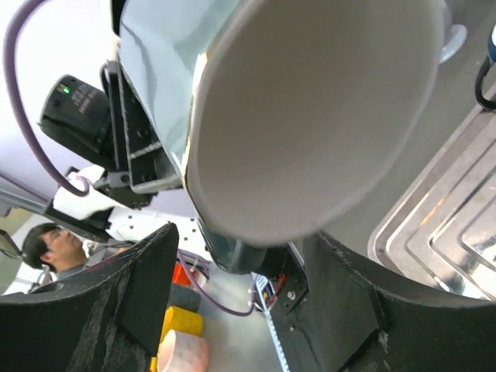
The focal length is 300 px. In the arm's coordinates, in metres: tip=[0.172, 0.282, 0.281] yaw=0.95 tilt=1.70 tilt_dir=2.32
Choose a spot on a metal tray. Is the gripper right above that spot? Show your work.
Metal tray: pixel (436, 236)
Where the gripper would land: right of the picture
Offset right in the picture ≈ 0.006 m, after correcting for the viewing angle (in raw pixels, the point is left of the landing spot)
Offset up in the picture ≈ 0.133 m
Picture right, in the arm's axes = (cos(yaw), sin(yaw)) = (cos(0.95), sin(0.95)) = (0.582, 0.813)
Picture up, in the arm's axes = (-sin(yaw), cos(yaw)) = (-0.813, 0.582)
Move = offset right × picture right + offset up × picture up = 0.006 × (0.582, 0.813) + 0.133 × (-0.813, 0.582) = (-0.105, 0.082) m
New position = tip + move = (0.172, 0.282) + (-0.105, 0.082) = (0.067, 0.364) m
Length of the move = √((-0.105)² + 0.082²) = 0.133 m
Lined up (within 0.02 m)? 0.133 ≥ 0.02, so no
